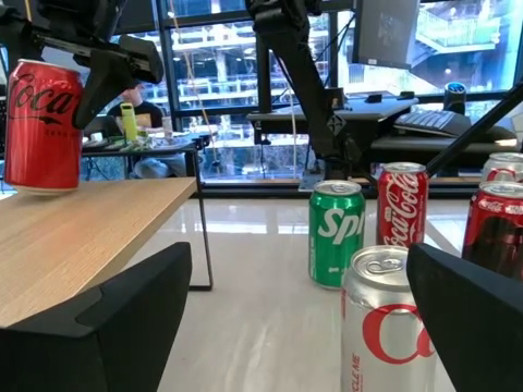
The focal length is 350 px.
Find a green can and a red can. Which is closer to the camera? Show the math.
Green can: at (336, 211), depth ~ 38.4 cm
Red can: at (46, 92), depth ~ 30.7 cm
Comparison: 30.7 < 38.4
Closer: red can
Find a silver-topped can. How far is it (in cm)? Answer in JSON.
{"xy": [510, 167], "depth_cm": 47.9}
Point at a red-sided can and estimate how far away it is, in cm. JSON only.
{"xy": [403, 186], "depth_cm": 45.5}
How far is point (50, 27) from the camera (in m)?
0.344
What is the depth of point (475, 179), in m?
0.787
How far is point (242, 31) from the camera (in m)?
3.252
